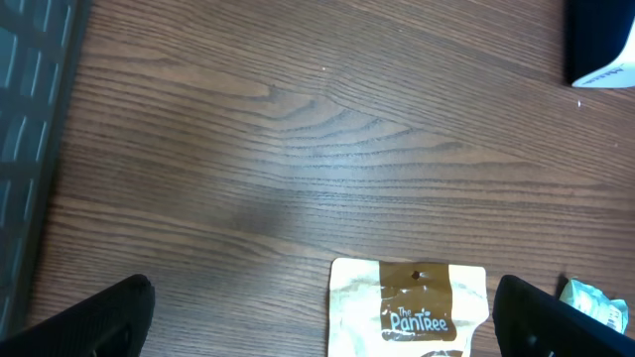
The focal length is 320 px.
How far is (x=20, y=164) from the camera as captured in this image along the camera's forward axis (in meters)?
0.178

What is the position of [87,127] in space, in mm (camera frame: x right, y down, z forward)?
(-174, -40, 241)

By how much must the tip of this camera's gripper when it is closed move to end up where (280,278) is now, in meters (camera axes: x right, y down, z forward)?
(-0.031, 0.050, 0.177)

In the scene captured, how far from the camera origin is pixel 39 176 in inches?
7.93

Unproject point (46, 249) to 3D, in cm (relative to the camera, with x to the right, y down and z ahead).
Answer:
(-20.2, 5.2, 23.6)

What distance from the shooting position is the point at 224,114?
0.261 meters

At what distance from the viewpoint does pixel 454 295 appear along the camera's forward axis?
292mm

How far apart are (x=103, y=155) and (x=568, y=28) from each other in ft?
1.481

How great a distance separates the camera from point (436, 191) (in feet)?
0.989

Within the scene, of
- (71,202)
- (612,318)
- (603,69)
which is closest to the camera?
(71,202)

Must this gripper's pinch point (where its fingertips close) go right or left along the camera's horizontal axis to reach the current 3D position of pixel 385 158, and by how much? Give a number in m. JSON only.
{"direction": "right", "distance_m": 0.061}

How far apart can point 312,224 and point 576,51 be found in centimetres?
31.6

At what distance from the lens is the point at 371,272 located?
285 millimetres

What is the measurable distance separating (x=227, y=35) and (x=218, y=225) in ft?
0.509

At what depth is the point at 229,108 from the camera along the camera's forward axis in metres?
0.262

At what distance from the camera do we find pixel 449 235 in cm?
30.5

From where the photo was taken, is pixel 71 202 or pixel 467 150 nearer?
pixel 71 202

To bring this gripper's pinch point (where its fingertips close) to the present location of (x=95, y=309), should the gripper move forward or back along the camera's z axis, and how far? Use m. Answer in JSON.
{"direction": "back", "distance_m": 0.022}

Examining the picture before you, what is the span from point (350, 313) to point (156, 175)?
0.195 meters

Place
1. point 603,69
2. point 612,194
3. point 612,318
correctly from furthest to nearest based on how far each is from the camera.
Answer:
point 612,194, point 612,318, point 603,69

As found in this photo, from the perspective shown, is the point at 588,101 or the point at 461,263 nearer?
the point at 461,263

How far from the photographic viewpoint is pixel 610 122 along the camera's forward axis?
0.343m

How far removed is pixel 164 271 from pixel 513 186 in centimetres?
33.0

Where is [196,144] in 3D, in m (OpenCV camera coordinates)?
(-0.097, -0.028, 0.257)

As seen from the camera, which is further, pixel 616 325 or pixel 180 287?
pixel 616 325

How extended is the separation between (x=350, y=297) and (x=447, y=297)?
9.0cm

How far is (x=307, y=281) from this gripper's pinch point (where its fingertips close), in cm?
19.0
